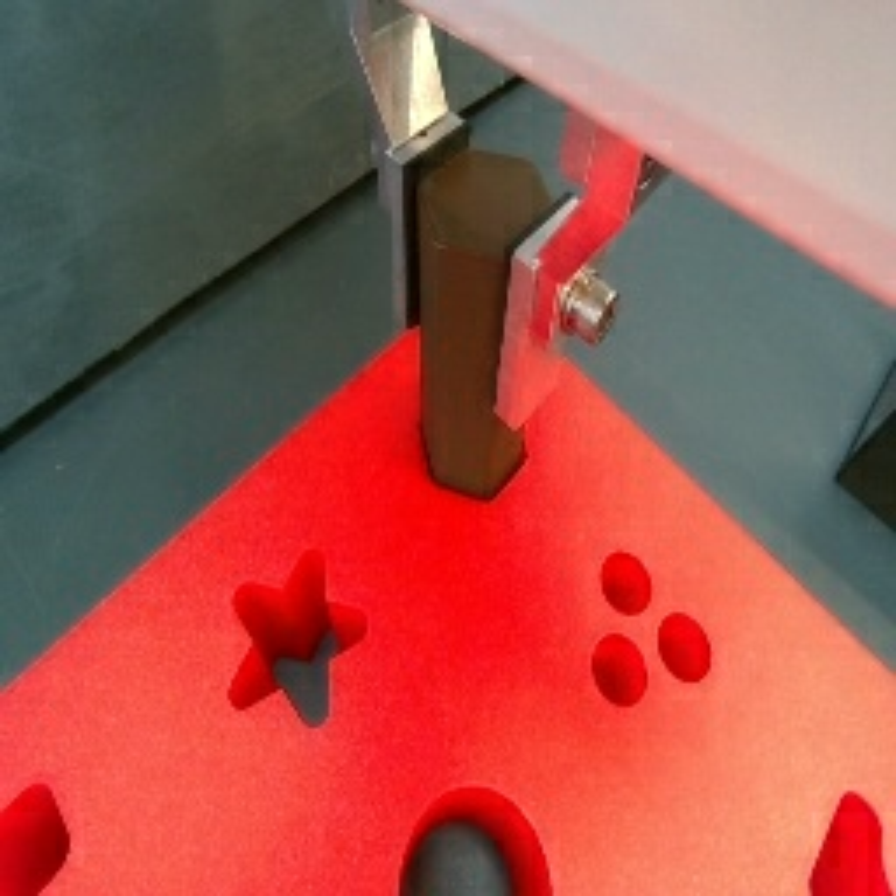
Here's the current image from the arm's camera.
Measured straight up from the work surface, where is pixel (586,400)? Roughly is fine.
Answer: 0.05 m
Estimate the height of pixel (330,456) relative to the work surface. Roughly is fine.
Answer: 0.05 m
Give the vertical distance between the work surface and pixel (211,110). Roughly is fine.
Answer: 0.05 m
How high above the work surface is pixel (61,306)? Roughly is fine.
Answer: 0.02 m
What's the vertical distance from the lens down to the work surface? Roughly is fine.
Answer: 0.19 m
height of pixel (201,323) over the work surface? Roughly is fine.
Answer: 0.00 m
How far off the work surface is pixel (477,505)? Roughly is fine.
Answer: 0.05 m
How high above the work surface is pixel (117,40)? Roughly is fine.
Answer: 0.07 m
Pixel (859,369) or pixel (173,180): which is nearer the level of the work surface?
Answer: pixel (859,369)
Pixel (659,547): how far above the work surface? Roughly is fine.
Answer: 0.05 m
